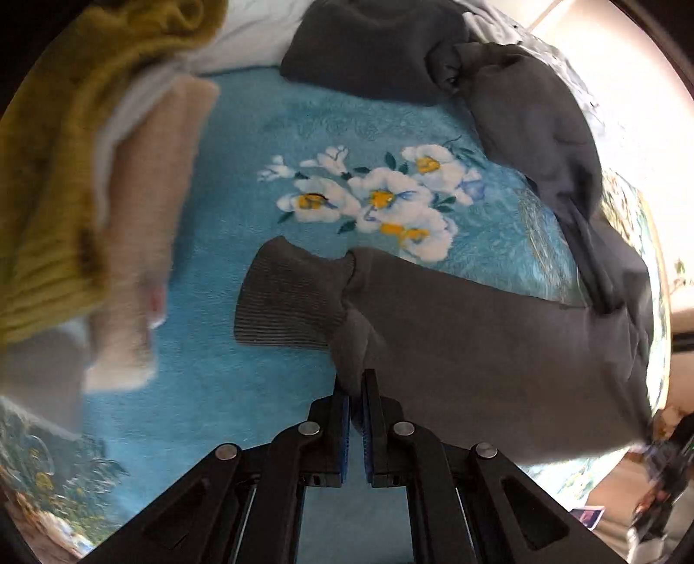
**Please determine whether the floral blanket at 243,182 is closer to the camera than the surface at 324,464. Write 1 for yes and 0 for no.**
0

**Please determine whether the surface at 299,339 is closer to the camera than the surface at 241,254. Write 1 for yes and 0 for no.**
1

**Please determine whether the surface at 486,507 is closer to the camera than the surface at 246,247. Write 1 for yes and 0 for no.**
1

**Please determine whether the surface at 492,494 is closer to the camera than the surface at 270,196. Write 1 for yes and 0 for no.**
1

